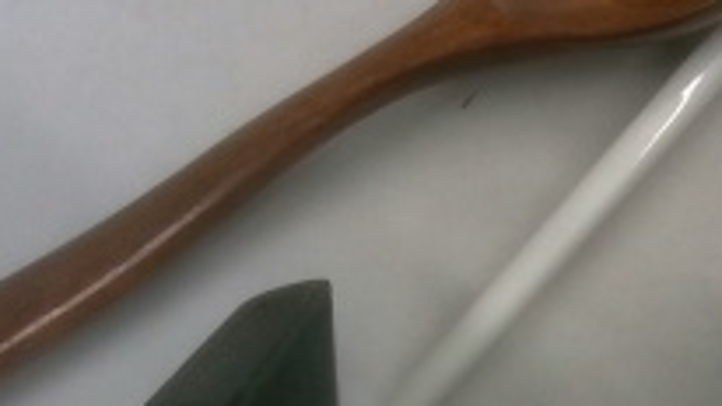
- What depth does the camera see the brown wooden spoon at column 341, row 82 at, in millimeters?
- 115 millimetres
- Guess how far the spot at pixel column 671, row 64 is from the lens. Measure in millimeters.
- 117 millimetres
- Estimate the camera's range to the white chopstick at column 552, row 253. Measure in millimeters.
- 115 millimetres
